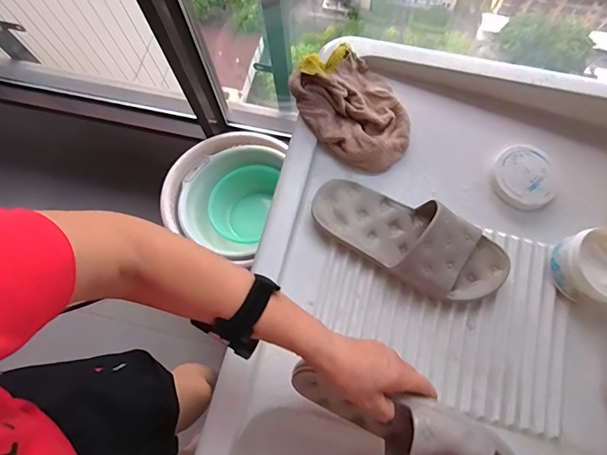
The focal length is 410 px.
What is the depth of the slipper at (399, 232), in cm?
52.8
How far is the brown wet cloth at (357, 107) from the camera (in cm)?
61.2
